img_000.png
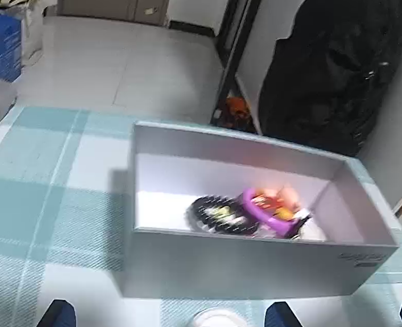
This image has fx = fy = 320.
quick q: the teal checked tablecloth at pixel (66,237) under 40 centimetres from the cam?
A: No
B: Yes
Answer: B: Yes
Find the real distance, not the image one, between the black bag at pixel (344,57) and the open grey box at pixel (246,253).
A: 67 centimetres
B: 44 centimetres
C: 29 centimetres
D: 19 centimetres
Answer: B: 44 centimetres
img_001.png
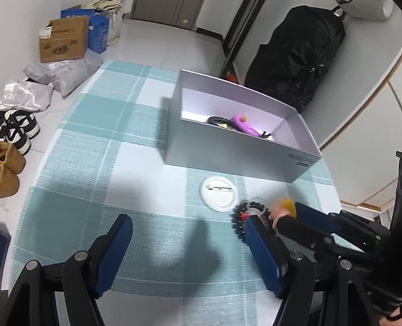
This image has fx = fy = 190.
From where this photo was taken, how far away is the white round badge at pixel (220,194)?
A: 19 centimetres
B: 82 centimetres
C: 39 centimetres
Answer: A: 19 centimetres
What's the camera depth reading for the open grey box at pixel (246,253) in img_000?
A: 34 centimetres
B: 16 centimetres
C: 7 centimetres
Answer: B: 16 centimetres
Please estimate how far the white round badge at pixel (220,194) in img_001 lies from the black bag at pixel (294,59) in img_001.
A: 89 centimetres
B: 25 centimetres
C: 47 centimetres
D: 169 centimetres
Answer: C: 47 centimetres
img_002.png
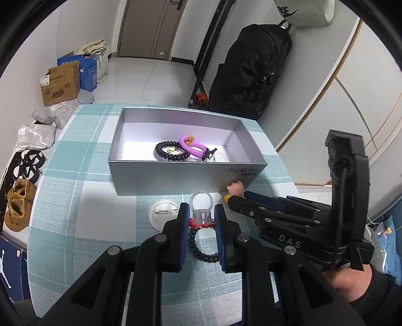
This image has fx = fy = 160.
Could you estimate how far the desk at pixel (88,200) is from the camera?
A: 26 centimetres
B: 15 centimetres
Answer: B: 15 centimetres
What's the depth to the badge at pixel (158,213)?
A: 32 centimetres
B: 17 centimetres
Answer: B: 17 centimetres
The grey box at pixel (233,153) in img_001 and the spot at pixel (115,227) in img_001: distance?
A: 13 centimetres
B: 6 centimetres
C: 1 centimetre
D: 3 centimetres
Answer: A: 13 centimetres
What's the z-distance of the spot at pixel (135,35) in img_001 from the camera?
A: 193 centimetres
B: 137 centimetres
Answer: B: 137 centimetres
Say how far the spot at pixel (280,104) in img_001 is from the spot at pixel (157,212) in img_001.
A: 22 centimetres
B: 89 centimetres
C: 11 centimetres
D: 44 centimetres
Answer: A: 22 centimetres
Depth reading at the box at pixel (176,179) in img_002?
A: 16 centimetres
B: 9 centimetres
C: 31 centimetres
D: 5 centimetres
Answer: A: 16 centimetres
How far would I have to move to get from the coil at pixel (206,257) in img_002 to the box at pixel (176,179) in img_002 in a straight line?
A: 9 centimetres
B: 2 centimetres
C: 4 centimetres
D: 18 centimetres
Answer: A: 9 centimetres
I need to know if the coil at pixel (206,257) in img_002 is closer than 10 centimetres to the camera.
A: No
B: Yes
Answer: A: No
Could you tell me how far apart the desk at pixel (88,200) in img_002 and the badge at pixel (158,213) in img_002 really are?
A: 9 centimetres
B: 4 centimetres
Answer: A: 9 centimetres
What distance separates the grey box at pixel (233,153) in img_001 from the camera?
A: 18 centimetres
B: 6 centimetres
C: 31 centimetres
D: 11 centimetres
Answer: A: 18 centimetres
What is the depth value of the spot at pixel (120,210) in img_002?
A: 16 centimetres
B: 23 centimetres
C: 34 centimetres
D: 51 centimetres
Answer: A: 16 centimetres
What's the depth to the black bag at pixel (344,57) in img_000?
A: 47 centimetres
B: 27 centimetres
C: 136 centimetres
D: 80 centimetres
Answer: A: 47 centimetres
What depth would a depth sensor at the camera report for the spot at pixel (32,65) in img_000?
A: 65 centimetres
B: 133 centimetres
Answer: B: 133 centimetres
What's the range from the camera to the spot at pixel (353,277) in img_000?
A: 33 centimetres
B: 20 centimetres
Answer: B: 20 centimetres
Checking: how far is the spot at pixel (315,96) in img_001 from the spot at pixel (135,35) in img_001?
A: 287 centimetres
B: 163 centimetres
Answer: B: 163 centimetres
